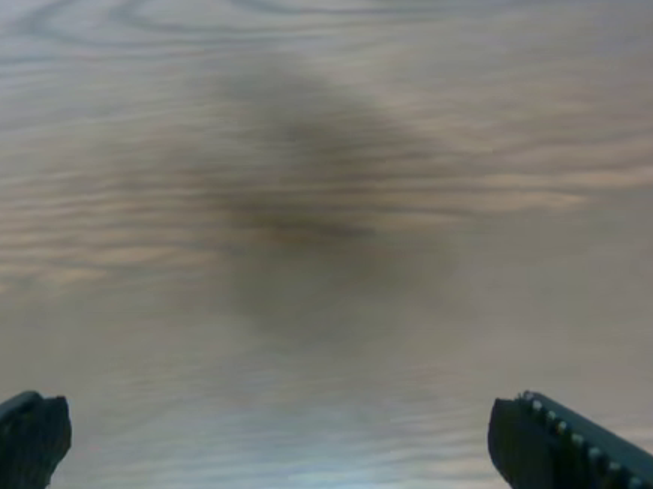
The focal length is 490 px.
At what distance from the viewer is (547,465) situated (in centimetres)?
8.3

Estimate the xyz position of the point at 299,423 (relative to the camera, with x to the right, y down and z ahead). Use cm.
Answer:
(-1.8, 11.8, 32.0)

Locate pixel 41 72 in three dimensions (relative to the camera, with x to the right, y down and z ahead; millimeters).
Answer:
(-249, -150, 404)

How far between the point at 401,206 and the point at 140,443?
24.9 centimetres

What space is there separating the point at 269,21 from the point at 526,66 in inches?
8.84

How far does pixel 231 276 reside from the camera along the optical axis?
351mm

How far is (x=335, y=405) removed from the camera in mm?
325

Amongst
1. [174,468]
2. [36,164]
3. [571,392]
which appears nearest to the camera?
[174,468]

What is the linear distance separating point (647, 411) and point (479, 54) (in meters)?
0.299

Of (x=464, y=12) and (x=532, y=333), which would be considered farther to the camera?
(x=464, y=12)

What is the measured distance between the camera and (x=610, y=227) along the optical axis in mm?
381

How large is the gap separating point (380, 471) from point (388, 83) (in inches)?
11.77

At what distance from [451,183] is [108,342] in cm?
28.0

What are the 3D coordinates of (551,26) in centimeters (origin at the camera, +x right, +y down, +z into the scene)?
(19.6, -19.1, 44.5)

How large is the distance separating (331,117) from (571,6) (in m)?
0.245

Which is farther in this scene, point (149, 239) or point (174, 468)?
point (149, 239)

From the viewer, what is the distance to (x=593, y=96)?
1.380 feet

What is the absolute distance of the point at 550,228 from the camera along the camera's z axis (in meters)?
0.378

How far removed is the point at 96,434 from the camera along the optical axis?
30.9cm

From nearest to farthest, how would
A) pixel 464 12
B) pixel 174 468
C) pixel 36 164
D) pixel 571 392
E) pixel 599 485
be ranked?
pixel 599 485, pixel 174 468, pixel 571 392, pixel 36 164, pixel 464 12

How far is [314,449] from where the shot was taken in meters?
0.315

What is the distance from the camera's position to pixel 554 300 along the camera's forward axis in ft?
1.177

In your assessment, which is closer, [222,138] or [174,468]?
[174,468]
